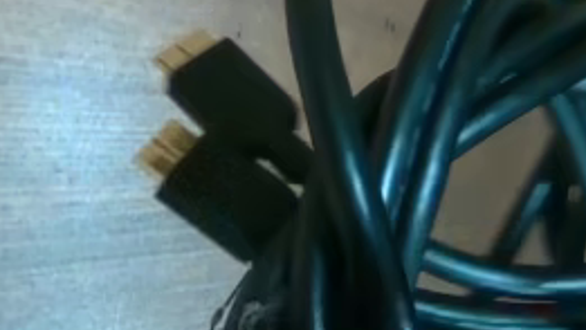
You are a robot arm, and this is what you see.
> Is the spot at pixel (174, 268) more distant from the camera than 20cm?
Yes
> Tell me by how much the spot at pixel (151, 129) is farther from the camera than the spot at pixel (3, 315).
About 4.3cm further away.
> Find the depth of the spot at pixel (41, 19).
Depth: 25.4cm.
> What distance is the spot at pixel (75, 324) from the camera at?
The spot at pixel (75, 324) sits about 29.5cm away.
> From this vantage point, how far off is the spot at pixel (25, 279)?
Its depth is about 27.1cm.
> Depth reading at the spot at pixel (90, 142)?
The camera is 28.3cm from the spot at pixel (90, 142).
